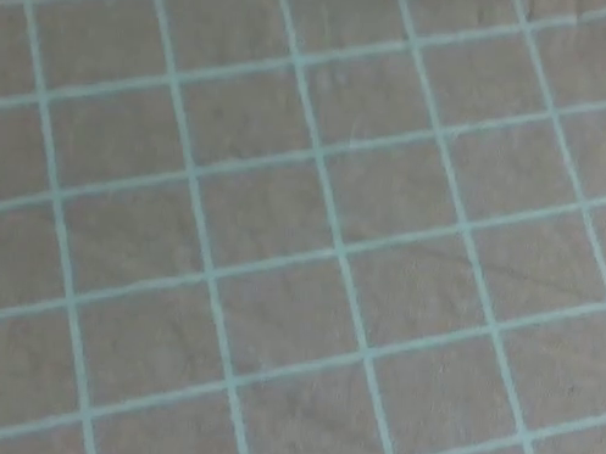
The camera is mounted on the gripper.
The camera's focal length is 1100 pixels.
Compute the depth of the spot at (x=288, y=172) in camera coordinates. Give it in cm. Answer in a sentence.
From the lens, the spot at (x=288, y=172) is about 42.4 cm away.
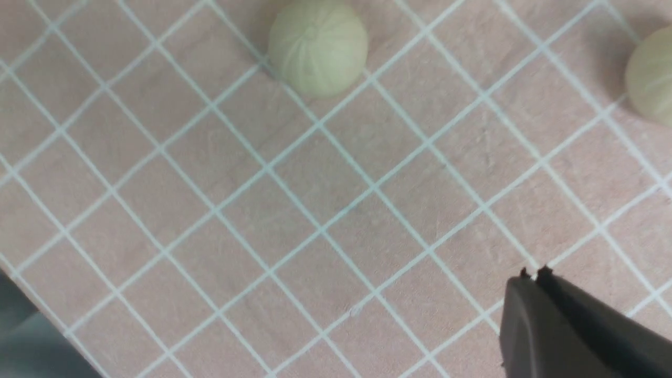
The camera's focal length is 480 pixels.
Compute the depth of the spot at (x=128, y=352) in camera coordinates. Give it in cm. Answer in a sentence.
From the lens, the spot at (x=128, y=352) is about 28.8 cm away.
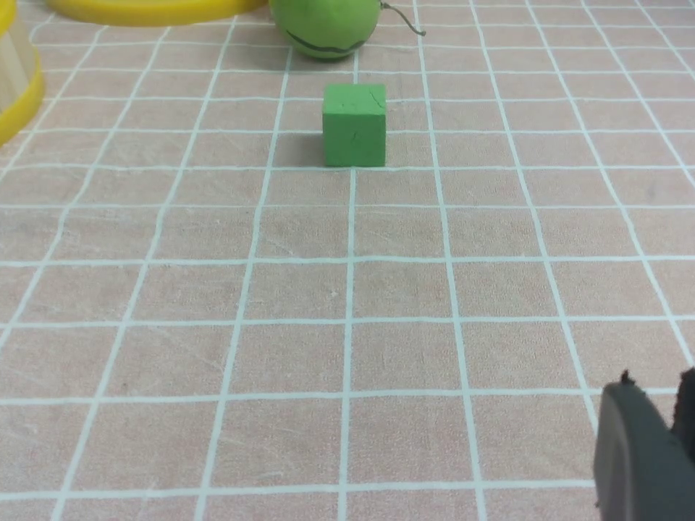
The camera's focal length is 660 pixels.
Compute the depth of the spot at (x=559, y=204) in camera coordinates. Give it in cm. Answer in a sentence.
From the lens, the spot at (x=559, y=204) is about 35.0 cm away.
